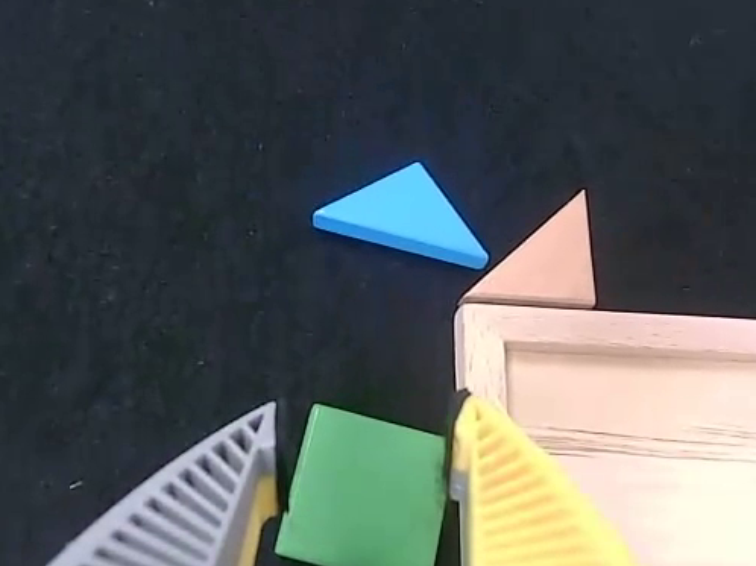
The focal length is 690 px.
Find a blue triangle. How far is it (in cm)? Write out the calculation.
Location: (401, 219)
Edges: (397, 250), (420, 163)
Size in the image = sqrt((420 - 397)**2 + (250 - 163)**2) = 90 px
Physical size ~ 2.5 cm
Distance from the camera = focal length * physical size / size in the image = 690 * 2.5 / 90 = 19.2 cm
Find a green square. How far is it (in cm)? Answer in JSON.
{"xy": [363, 493], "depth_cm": 15.4}
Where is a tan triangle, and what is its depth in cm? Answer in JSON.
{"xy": [544, 257], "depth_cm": 17.8}
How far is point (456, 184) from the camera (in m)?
0.191
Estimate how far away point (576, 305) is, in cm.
17.6
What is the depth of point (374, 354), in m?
0.173
